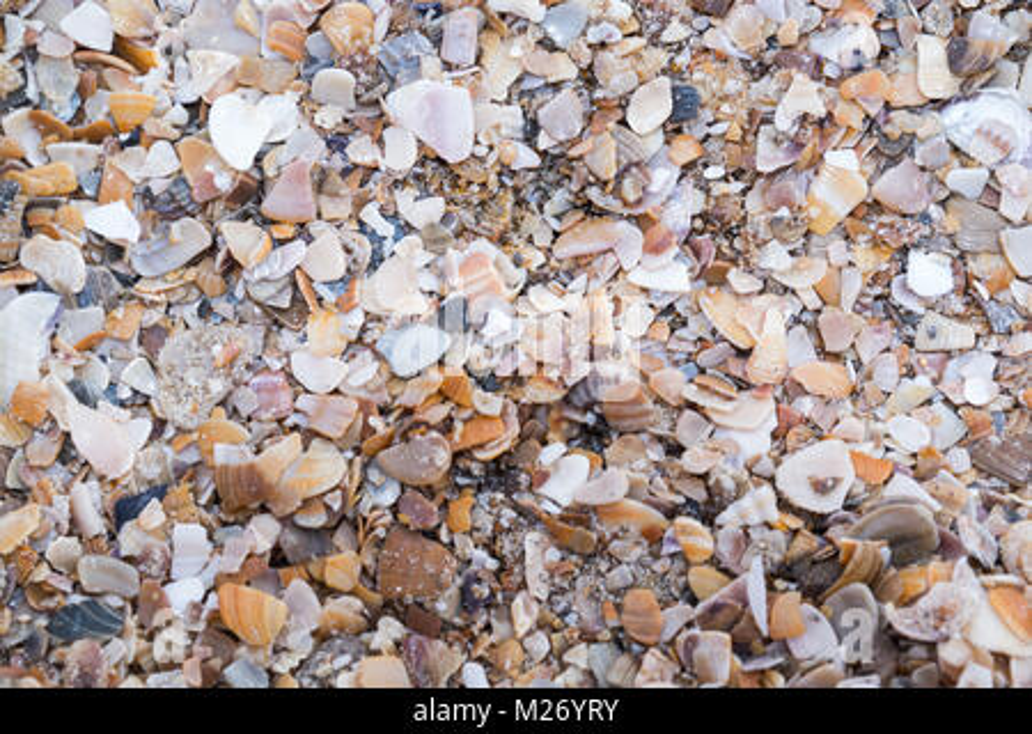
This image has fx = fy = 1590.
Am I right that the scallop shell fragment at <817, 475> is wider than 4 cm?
Nope.
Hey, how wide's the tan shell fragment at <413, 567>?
1.8 cm.
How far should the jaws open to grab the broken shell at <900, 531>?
2.0 cm.
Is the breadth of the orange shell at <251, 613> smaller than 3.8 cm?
Yep.
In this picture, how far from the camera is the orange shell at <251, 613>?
36.9 cm.
